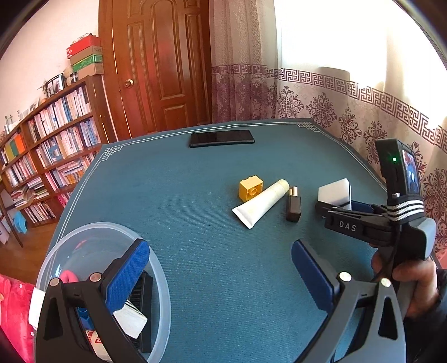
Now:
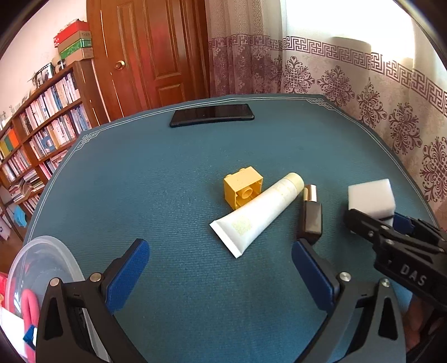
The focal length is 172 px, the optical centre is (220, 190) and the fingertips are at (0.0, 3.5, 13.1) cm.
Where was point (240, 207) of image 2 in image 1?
[249, 200]
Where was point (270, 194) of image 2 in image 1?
[267, 191]
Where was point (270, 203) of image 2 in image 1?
[268, 197]
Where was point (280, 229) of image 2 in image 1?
[274, 213]
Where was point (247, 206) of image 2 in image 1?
[253, 199]
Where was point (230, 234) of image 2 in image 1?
[245, 215]
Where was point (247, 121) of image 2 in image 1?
[250, 144]
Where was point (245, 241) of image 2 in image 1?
[254, 219]
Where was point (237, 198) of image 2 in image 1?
[248, 194]
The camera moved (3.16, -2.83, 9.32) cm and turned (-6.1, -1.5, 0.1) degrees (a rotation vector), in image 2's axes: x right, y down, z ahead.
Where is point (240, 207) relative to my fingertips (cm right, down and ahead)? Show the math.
Same point in image 1: (249, 200)
Lens distortion: small
Without the rotation = (249, 200) rotated by (6.1, 1.5, -0.1) degrees = (254, 182)
Disparity in y = 182 - 207 = -25 px
Pixels from centre = 182 - 190 = -8 px
Depth = (focal length · move down - pixels from centre · move ahead) / disparity = (172 · (-2.83) - (-8) · 9.32) / (-25) = (-486.76 - (-74.56)) / (-25) = -412.2 / (-25) = 16.5 cm
Right of the camera = (x - centre x) · depth / focal length = (240 - 220) · 16.5 / 172 = 1.9 cm
Down from the camera = (y - centre y) · depth / focal length = (207 - 190) · 16.5 / 172 = 1.6 cm
From the fingertips = (right, down, depth) - fingertips = (1.9, 1.6, 16.5) - (0.0, 3.5, 13.1) = (1.9, -1.9, 3.4) cm
Between the fingers? no
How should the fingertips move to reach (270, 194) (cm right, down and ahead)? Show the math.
Same point in image 1: (267, 191)
Lens distortion: small
Without the rotation = (267, 191) rotated by (6.1, 1.5, -0.1) degrees = (272, 172)
Disparity in y = 172 - 194 = -22 px
Pixels from centre = 172 - 190 = -18 px
Depth = (focal length · move down - pixels from centre · move ahead) / disparity = (172 · (-2.83) - (-18) · 9.32) / (-22) = (-486.76 - (-167.76)) / (-22) = -319 / (-22) = 14.5 cm
Right of the camera ≈ 4.4 cm
Down from the camera ≈ 0.3 cm
From the fingertips = (right, down, depth) - fingertips = (4.4, 0.3, 14.5) - (0.0, 3.5, 13.1) = (4.4, -3.2, 1.4) cm
Between the fingers? no
